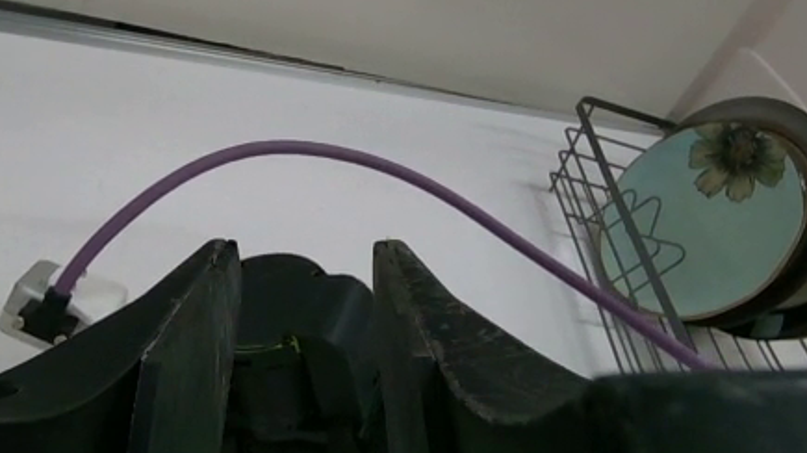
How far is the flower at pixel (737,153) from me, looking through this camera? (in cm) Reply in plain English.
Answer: From the lens, the flower at pixel (737,153) is about 67.2 centimeters away.
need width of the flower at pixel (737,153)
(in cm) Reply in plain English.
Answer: The flower at pixel (737,153) measures 8.8 centimeters across.
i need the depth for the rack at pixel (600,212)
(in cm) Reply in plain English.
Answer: The depth of the rack at pixel (600,212) is 76.7 centimeters.
